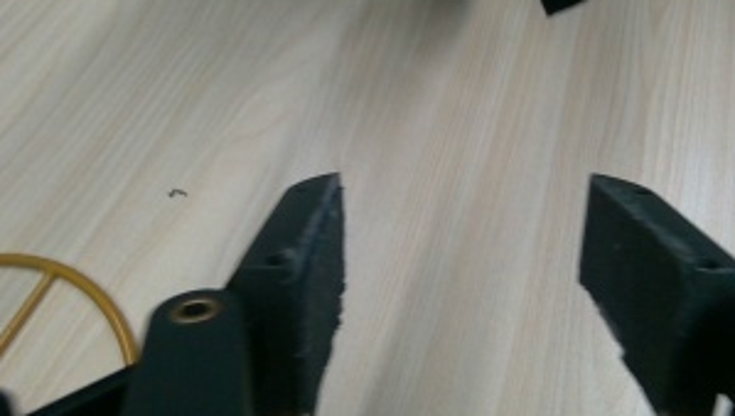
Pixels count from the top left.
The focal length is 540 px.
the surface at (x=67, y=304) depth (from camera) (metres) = 0.233
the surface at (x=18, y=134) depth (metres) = 0.280
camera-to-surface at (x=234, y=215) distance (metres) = 0.245
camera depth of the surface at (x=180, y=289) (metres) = 0.231
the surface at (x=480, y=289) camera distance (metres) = 0.216
